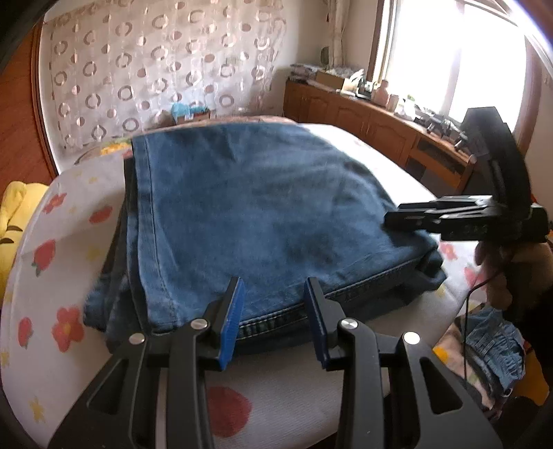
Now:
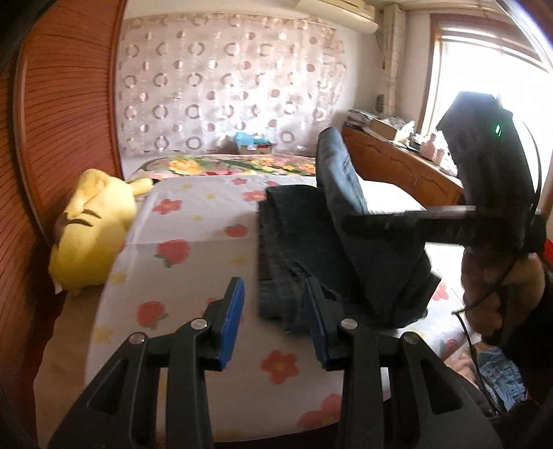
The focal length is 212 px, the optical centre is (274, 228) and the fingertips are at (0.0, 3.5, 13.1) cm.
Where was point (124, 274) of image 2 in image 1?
[12, 292]
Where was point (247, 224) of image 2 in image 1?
[114, 203]
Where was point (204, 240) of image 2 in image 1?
[70, 235]
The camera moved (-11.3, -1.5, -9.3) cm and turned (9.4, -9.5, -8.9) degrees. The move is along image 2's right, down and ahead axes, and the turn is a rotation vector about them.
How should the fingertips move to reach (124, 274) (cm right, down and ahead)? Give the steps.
Match in image 1: (12, 292)
Lens distortion: too large to triangulate
Estimated depth ≈ 21.5 cm
Right of the camera ≈ -18.9 cm
Down from the camera ≈ 5.8 cm
Offset = (right, down, depth) - fingertips = (-18.9, 5.8, 21.5) - (0.0, 3.5, 13.1) = (-18.9, 2.3, 8.4) cm
Between the fingers? no
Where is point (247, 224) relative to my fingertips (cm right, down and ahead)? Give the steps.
Match in image 1: (114, 203)
Lens distortion: too large to triangulate
Estimated depth ≈ 33.5 cm
Right of the camera = (x - centre x) × depth / focal length = (247 - 274) × 33.5 / 212 = -4.3 cm
Down from the camera = (y - centre y) × depth / focal length = (224 - 228) × 33.5 / 212 = -0.6 cm
Offset = (right, down, depth) - fingertips = (-4.3, -0.6, 33.5) - (0.0, 3.5, 13.1) = (-4.3, -4.1, 20.4) cm
Between the fingers? no
